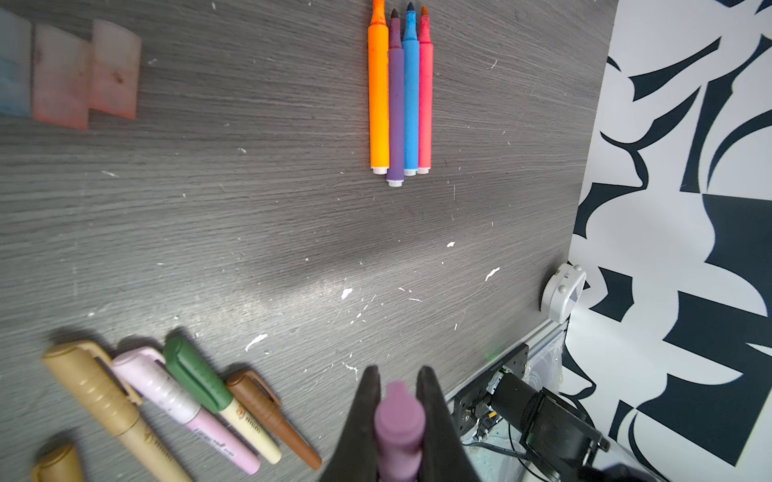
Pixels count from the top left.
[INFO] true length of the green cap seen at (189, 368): 5.8 centimeters.
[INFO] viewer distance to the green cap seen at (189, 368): 16.5 centimeters.
